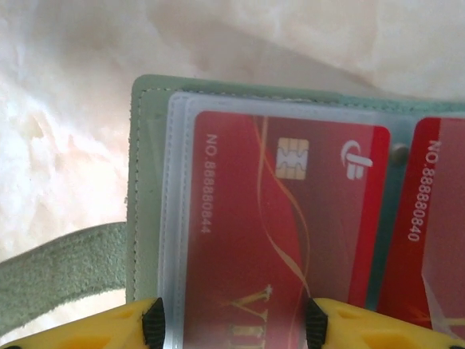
Q: Estimate how far from the lens the green strap at pixel (50,279) is.
A: 15.4 centimeters
Q: Check whether the green strap at pixel (50,279) lies right of the TCP.
A: No
